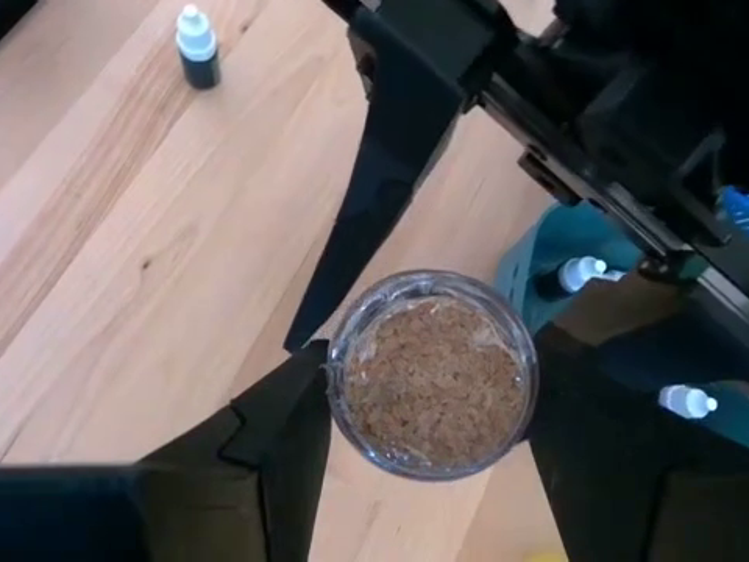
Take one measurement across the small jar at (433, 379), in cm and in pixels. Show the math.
True size ≈ 3.6 cm
Endpoints: (433, 272), (433, 480)
Size in pixels = 480 - 272 = 208 px
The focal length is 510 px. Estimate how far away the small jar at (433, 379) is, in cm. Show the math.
Distance = focal length * true size / size in pixels = 510 * 3.6 / 208 = 8.8 cm
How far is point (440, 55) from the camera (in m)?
0.100
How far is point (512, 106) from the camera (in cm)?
11.9
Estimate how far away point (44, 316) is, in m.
0.235
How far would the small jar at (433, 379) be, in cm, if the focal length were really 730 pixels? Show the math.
Distance = focal length * true size / size in pixels = 730 * 3.6 / 208 = 12.6 cm
